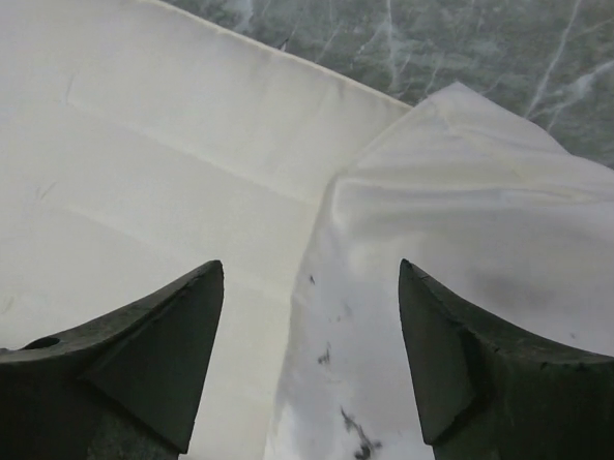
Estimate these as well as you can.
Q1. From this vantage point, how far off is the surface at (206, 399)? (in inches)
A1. approx. 10in

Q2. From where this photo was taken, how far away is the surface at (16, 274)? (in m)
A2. approx. 0.27m

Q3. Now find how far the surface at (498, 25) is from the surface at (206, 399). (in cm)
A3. approx. 34cm

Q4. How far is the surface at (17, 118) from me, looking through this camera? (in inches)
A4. approx. 10in

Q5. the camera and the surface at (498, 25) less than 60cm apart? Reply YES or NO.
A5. YES

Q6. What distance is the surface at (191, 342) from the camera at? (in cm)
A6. approx. 12cm

